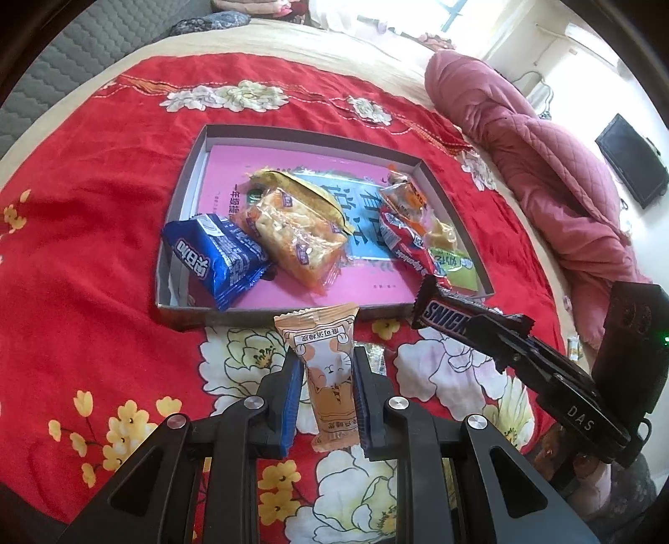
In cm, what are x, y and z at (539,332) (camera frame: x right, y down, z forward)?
(31.5, 6.8, 28.8)

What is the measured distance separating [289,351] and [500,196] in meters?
0.574

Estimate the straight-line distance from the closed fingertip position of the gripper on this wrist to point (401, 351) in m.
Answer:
0.097

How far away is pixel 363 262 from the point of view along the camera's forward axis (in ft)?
0.762

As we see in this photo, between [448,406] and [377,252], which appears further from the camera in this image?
[377,252]

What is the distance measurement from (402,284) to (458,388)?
11.2 cm

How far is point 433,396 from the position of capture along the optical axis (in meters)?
0.193

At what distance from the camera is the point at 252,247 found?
0.587 feet

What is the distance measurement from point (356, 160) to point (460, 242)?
17.2 cm

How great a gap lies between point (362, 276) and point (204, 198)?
16.3 cm

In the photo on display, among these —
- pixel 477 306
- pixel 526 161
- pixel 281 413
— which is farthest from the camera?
pixel 526 161

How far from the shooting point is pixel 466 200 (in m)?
0.376

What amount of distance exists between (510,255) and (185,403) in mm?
461

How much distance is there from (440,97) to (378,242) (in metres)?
0.707

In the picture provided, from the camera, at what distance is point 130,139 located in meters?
0.203

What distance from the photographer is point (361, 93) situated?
1.484 feet

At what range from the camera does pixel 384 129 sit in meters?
0.379

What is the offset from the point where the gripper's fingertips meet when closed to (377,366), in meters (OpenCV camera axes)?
(0.033, 0.020, 0.039)

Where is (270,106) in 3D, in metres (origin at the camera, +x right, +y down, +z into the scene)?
(-0.089, -0.272, 0.314)

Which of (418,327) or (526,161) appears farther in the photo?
(526,161)

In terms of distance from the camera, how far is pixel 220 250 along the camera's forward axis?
145 mm

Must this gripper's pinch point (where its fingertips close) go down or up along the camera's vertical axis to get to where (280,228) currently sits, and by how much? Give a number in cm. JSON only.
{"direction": "up", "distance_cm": 7.7}

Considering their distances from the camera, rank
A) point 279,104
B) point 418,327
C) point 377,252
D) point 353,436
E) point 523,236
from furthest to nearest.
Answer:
point 523,236
point 279,104
point 377,252
point 418,327
point 353,436

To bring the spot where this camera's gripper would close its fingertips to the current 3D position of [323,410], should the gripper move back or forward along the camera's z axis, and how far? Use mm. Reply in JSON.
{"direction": "back", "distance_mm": 19}

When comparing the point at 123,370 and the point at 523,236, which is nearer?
the point at 123,370

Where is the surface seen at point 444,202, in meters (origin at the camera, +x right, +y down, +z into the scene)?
(0.150, -0.110, 0.301)

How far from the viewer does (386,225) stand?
238 millimetres
